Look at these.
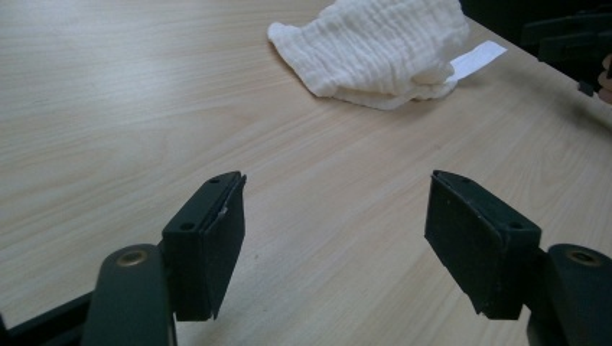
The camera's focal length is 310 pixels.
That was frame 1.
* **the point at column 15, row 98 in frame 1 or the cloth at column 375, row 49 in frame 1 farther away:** The cloth at column 375, row 49 in frame 1
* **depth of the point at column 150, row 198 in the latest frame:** 15.5 centimeters
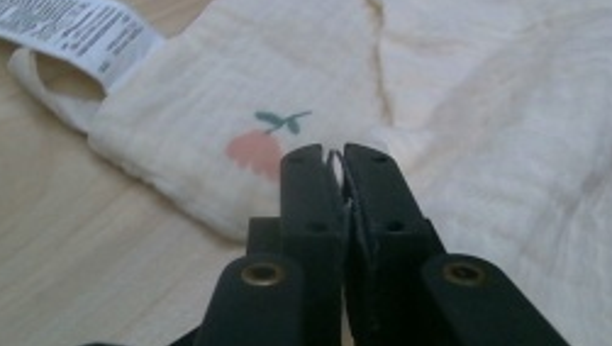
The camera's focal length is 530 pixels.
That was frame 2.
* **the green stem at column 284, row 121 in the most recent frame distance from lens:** 16.1 centimeters
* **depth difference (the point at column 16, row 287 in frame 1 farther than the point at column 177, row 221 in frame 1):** 4.9 centimeters
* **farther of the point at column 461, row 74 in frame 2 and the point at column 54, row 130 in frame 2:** The point at column 461, row 74 in frame 2
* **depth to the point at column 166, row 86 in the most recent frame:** 16.1 centimeters
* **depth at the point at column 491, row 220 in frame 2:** 13.8 centimeters
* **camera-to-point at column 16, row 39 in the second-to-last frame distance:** 19.9 centimeters
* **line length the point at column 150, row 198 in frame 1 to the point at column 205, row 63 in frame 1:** 12.9 centimeters
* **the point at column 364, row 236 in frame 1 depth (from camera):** 17.8 centimeters
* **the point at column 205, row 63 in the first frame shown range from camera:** 24.0 centimeters
